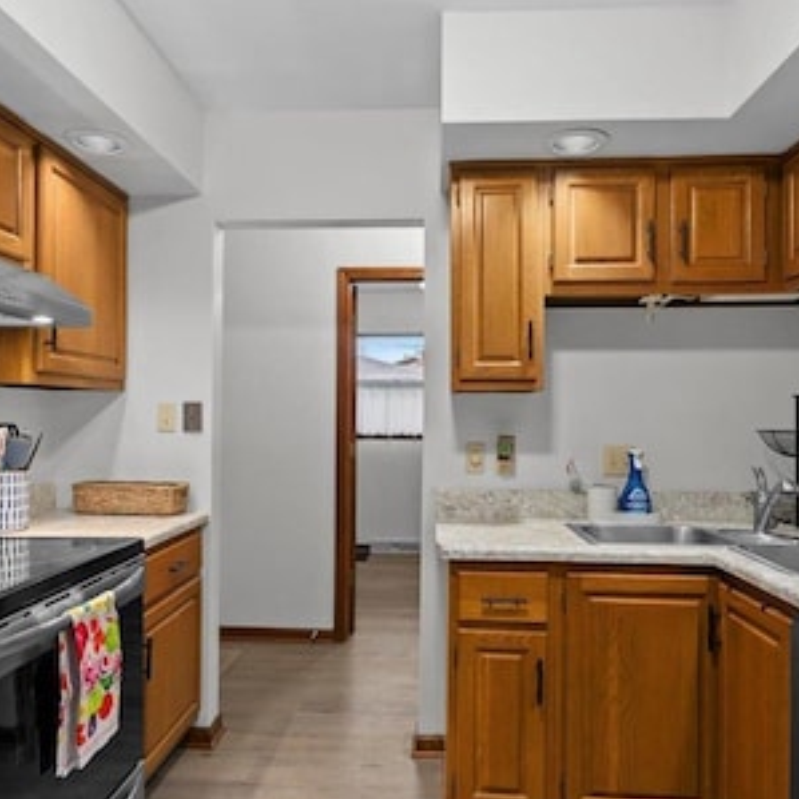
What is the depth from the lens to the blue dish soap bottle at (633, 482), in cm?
295.3
